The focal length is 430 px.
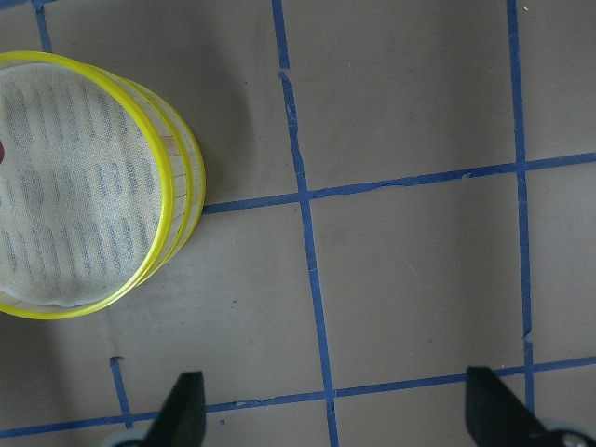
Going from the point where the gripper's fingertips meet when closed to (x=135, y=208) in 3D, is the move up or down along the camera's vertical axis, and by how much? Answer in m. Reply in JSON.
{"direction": "up", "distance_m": 0.071}

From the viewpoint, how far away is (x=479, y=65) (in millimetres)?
446

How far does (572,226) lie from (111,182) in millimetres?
476

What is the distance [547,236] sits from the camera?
477 mm

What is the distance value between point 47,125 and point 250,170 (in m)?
0.19

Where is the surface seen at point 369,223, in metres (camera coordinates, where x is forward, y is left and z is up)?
(0.476, -0.076, 0.000)

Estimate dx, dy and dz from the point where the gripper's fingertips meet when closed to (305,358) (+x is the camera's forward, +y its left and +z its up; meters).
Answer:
(0.345, 0.005, -0.099)

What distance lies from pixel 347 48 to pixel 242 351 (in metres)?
0.35

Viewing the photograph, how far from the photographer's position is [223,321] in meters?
0.50

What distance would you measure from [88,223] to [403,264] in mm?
323

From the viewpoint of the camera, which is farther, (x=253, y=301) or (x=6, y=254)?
(x=253, y=301)

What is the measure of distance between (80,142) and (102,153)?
20mm

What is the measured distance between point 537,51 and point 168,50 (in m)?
0.38

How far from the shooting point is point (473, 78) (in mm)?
448

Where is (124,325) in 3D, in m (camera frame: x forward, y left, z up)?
(0.499, 0.203, -0.118)

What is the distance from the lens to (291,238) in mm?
480

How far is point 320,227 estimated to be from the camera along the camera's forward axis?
1.567ft

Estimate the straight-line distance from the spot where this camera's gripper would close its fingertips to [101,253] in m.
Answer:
0.30

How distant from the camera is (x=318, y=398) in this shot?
514mm

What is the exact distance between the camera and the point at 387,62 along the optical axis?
446mm

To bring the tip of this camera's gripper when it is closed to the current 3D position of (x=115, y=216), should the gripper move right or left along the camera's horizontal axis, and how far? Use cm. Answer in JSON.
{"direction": "left", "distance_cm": 17.6}

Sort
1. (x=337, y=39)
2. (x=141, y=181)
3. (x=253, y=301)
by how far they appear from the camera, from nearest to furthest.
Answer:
(x=141, y=181)
(x=337, y=39)
(x=253, y=301)

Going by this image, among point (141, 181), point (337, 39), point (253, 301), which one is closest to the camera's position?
point (141, 181)

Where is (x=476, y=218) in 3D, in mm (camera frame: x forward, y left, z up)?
(474, -193, 6)

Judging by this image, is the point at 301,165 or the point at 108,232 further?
the point at 301,165

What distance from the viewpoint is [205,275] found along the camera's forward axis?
1.602 ft
